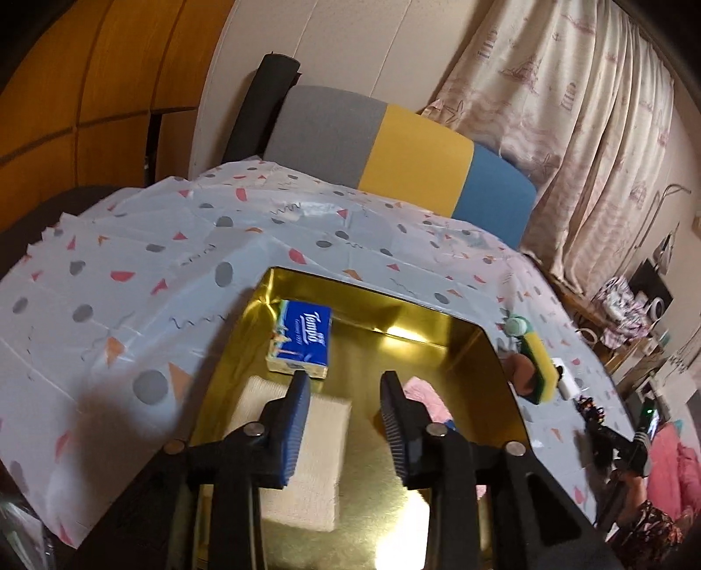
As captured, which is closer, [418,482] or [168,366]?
[418,482]

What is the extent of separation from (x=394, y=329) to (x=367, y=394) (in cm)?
10.1

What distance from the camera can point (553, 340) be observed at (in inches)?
20.11

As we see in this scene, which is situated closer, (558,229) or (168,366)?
(168,366)

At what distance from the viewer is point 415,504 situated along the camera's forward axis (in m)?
0.176

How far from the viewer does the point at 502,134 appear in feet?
2.753

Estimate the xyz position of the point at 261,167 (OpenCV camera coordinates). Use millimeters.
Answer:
(-253, -422, 715)

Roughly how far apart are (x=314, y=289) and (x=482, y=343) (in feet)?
0.716

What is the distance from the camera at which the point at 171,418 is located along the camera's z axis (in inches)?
6.39

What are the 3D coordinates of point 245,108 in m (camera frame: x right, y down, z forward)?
(-0.408, -0.813, 0.835)

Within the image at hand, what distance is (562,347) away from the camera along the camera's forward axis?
0.505m

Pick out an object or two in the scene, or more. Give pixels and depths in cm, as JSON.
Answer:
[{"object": "cream cloth", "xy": [307, 456], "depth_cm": 17.3}, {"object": "blue tissue pack", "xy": [302, 344], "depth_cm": 23.4}, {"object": "gold tray", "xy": [443, 316], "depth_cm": 31.3}]

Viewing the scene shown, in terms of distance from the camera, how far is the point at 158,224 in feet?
1.139

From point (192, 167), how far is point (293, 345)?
1.420 m

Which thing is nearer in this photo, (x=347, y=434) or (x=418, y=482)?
(x=418, y=482)

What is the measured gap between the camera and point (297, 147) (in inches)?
33.80

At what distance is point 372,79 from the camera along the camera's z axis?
0.873 meters

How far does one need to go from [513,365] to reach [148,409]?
0.432 meters
